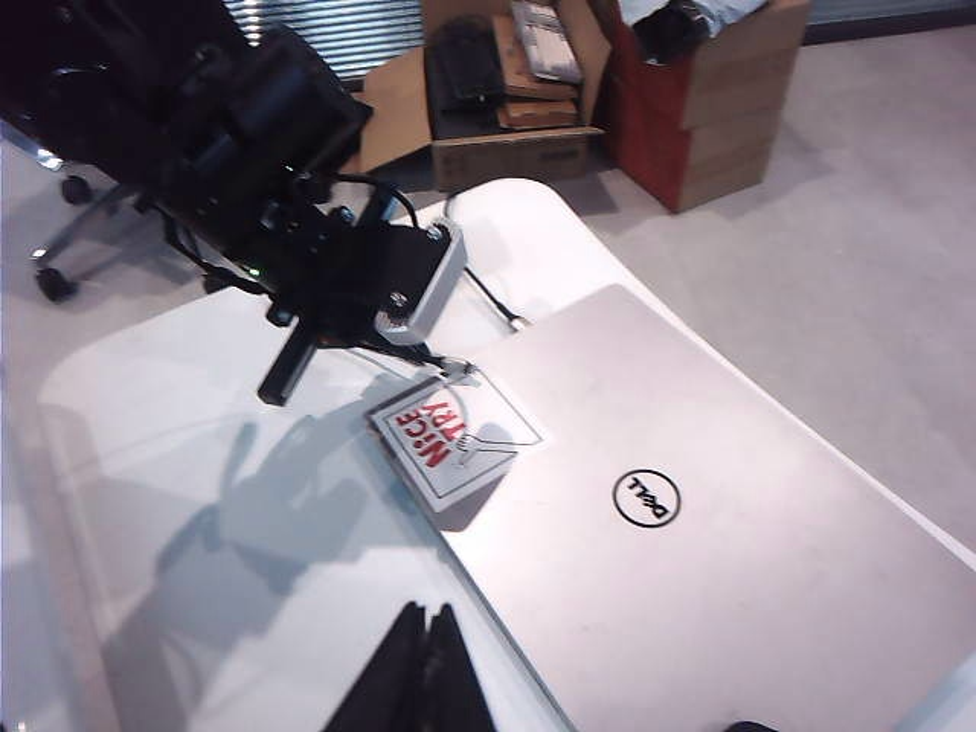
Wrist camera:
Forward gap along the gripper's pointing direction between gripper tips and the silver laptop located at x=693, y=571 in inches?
8.2
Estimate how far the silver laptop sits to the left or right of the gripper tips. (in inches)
right: 4.5
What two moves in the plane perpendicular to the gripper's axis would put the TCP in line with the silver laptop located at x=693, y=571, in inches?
right: 4.5 and down: 8.6
